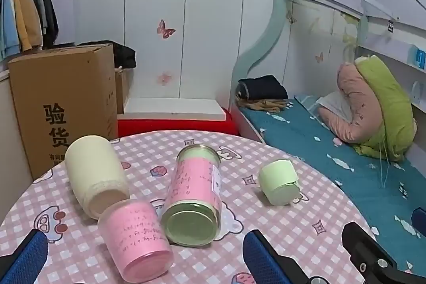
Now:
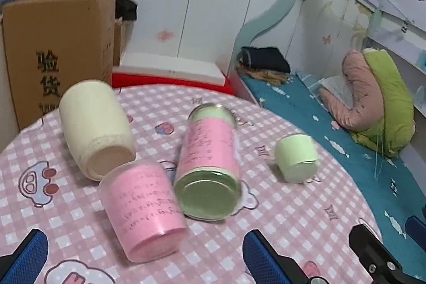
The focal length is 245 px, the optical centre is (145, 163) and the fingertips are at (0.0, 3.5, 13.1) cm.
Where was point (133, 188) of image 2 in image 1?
[124, 221]
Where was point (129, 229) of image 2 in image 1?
[122, 254]
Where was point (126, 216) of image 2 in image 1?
[119, 244]
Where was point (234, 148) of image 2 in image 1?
[213, 181]
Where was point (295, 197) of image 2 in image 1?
[281, 218]
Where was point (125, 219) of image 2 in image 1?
[118, 247]
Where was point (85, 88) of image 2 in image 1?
[85, 141]
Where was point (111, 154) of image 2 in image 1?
[108, 197]
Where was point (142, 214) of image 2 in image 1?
[131, 241]
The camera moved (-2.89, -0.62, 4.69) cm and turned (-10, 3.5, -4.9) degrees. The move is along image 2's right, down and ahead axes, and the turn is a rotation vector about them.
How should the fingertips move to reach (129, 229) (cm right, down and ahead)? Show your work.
Same point in image 1: (122, 254)
Lens distortion: too large to triangulate
Depth by eye ≈ 17.9 cm
Right of the camera ≈ -1.2 cm
Down from the camera ≈ 5.0 cm
From the fingertips = (right, down, depth) − fingertips = (-1.2, 5.0, 17.9) − (0.0, 3.5, 13.1) = (-1.2, 1.5, 4.8) cm
Between the fingers? no
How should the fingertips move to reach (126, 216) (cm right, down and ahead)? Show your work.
Same point in image 1: (119, 244)
Lens distortion: small
With the camera's turn undone = (119, 244) rotated by (10, -3.5, 4.9) degrees = (100, 196)
Parallax in x = 100 − 126 = -26 px
Pixels from centre = 100 − 145 = -45 px
Depth = (focal length × move right − pixels from centre × move ahead) ÷ parallax = (245 × (-2.89) − (-45) × 4.69) ÷ (-26) = (-708.05 − (-211.05)) ÷ (-26) = -497 ÷ (-26) = 19.1 cm
Right of the camera = (x − centre x) × depth ÷ focal length = (126 − 145) × 19.1 ÷ 245 = -1.5 cm
Down from the camera = (y − centre y) × depth ÷ focal length = (216 − 163) × 19.1 ÷ 245 = 4.1 cm
From the fingertips = (right, down, depth) − fingertips = (-1.5, 4.1, 19.1) − (0.0, 3.5, 13.1) = (-1.5, 0.6, 6.0) cm
Between the fingers? no
